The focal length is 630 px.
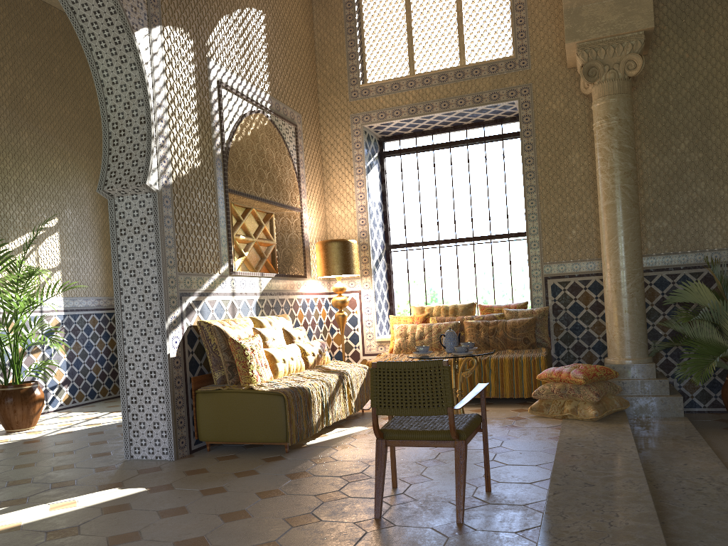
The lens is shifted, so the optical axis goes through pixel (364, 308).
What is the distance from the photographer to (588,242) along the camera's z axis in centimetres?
1037

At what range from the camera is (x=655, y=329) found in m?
10.1

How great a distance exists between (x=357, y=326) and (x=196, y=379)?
15.0 feet

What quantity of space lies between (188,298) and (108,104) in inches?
96.1

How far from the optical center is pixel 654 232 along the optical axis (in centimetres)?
1003

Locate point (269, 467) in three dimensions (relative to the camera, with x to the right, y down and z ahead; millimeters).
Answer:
(-997, 1686, 6663)

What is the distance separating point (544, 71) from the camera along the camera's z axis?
10535 mm

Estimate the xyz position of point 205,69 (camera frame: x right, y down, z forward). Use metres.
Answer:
(-2.10, -3.16, 8.34)

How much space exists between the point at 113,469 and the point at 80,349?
21.1ft

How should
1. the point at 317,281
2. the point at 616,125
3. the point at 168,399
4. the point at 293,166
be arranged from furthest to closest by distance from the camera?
the point at 317,281
the point at 293,166
the point at 616,125
the point at 168,399

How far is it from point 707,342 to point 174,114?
7.30m

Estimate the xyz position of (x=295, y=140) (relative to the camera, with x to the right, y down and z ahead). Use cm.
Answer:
(-118, -290, 1086)

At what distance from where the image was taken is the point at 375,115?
11547mm

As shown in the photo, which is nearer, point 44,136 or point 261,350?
point 261,350

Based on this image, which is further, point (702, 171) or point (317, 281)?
point (317, 281)

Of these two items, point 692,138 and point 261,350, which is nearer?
point 261,350

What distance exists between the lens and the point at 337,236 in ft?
38.9

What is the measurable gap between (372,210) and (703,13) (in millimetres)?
6153

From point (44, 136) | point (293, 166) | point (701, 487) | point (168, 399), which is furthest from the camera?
point (44, 136)

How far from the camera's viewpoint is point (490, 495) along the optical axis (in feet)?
17.2

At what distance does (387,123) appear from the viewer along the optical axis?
1158 cm

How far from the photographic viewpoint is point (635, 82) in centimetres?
973

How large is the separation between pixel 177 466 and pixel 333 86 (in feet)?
25.5
